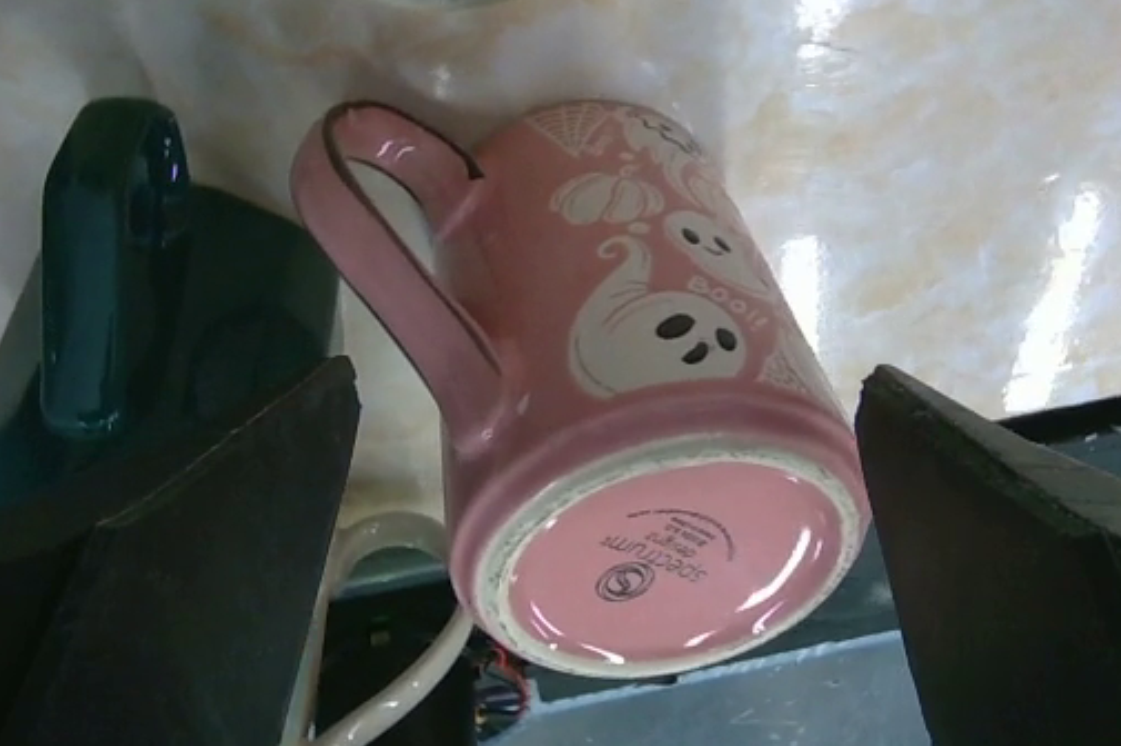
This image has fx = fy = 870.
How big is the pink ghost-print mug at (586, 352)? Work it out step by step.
Actual size ≈ 13.7 cm
Edges: (496, 134), (715, 661)
Size in pixels = √((715 - 496)² + (661 - 134)²) = 571 px
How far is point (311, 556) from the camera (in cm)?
12.9
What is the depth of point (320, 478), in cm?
13.3
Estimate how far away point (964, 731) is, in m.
0.103
